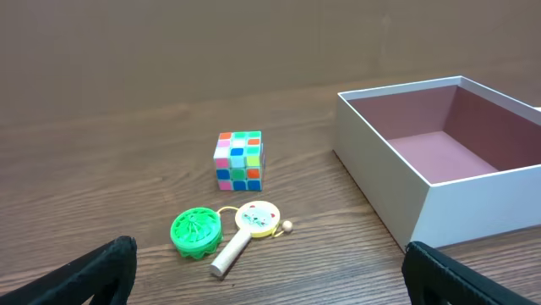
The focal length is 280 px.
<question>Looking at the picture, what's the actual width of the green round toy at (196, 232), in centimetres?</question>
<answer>Just about 5.1 centimetres.</answer>
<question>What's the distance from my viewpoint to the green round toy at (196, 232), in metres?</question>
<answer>I'd estimate 0.281 metres.</answer>
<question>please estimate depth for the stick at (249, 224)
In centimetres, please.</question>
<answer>29.8 centimetres, roughly.</answer>
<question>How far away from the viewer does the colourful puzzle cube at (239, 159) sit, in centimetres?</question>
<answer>The colourful puzzle cube at (239, 159) sits about 32.7 centimetres away.</answer>
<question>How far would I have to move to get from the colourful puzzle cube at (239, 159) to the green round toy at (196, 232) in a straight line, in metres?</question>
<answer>Estimated: 0.095 metres.</answer>
